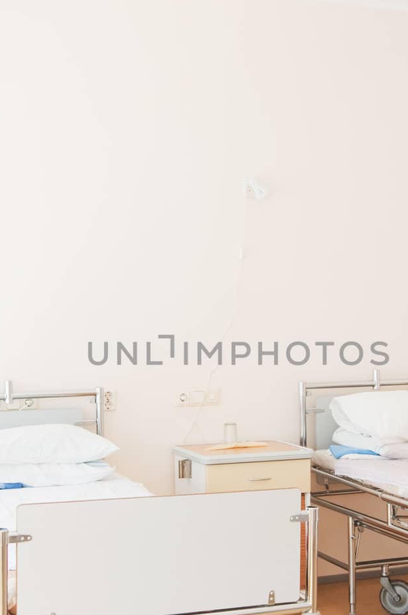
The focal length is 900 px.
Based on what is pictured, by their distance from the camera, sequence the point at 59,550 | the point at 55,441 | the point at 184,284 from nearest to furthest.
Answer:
1. the point at 59,550
2. the point at 55,441
3. the point at 184,284

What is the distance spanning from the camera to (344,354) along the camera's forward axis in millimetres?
4763

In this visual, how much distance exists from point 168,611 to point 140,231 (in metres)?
2.34

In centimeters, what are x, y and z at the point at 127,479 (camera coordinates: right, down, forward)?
(-33, 74, 389)

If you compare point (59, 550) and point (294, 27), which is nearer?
point (59, 550)

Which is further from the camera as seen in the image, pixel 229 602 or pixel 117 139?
pixel 117 139

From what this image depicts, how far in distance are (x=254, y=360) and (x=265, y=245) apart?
0.60m

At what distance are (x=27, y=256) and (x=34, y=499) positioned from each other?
1.35 m

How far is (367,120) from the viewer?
486cm

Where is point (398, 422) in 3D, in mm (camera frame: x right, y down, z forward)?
(924, 548, 4250)

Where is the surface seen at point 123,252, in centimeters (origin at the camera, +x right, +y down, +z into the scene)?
(-39, -26, 440)

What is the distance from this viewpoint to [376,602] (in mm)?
4347

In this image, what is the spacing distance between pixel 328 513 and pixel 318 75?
2.29 meters

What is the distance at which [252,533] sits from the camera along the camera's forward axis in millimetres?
2511

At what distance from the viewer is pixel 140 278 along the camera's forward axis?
4.43m

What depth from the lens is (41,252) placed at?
14.0ft

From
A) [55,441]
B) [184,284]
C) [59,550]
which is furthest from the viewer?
[184,284]

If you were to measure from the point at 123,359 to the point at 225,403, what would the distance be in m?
0.57

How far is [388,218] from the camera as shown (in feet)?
16.0

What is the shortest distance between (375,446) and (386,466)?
0.64 ft

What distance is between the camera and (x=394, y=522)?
3.88m

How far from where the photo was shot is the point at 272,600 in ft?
8.31

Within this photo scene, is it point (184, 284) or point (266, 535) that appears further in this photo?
point (184, 284)
